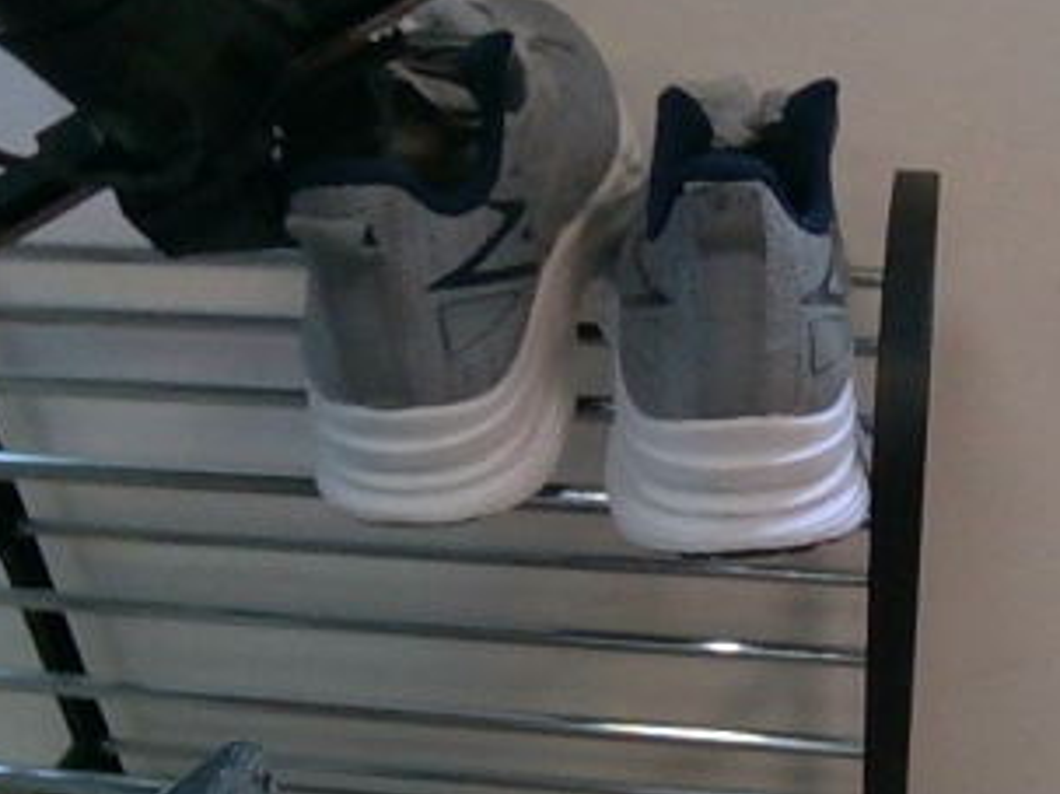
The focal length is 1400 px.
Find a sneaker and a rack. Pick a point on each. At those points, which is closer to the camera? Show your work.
Sneaker: at (732, 452), depth ≈ 39.9 cm
Rack: at (592, 774), depth ≈ 82.9 cm
Compare the depths: 39.9 < 82.9
Answer: sneaker
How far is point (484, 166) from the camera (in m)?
0.37
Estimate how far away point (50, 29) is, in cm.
30.3
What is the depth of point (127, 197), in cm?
35.0
